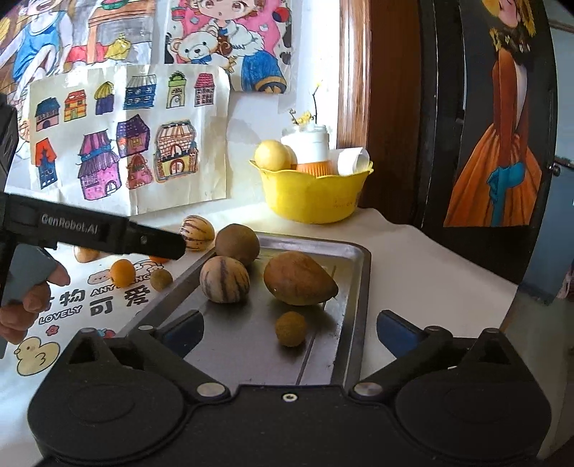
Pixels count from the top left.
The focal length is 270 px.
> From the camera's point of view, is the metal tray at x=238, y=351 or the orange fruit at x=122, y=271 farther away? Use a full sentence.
Between the metal tray at x=238, y=351 and the orange fruit at x=122, y=271, the one that lies farther from the camera is the orange fruit.
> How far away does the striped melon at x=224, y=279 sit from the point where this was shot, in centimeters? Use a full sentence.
From where the picture was taken, the striped melon at x=224, y=279 is about 25cm away.
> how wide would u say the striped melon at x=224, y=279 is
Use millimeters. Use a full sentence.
The striped melon at x=224, y=279 has a width of 50mm.
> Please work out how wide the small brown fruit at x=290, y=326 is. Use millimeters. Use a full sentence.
The estimated width of the small brown fruit at x=290, y=326 is 25mm.
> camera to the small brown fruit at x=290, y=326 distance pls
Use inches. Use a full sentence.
The small brown fruit at x=290, y=326 lies at roughly 8in from the camera.
